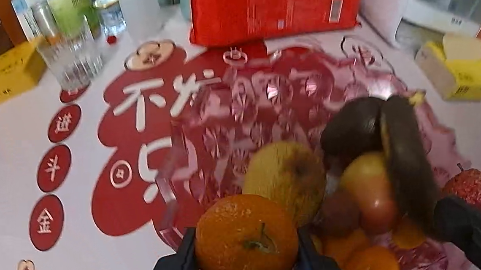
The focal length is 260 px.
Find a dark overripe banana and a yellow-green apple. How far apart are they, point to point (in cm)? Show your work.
Dark overripe banana: at (405, 154), depth ≈ 15.4 cm
Yellow-green apple: at (287, 175), depth ≈ 17.2 cm
Difference in the image plane ≈ 8.4 cm
Depth difference = 17.2 - 15.4 = 1.8 cm
Distance = √(difference in the image plane² + depth difference²) = √(8.4² + 1.8²) = 8.6 cm
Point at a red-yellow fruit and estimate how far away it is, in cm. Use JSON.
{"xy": [371, 188], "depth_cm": 17.8}
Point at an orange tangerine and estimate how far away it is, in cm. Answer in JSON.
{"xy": [247, 247], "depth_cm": 8.9}
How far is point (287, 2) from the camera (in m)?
0.295
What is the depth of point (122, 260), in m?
0.206
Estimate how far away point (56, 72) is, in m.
0.273
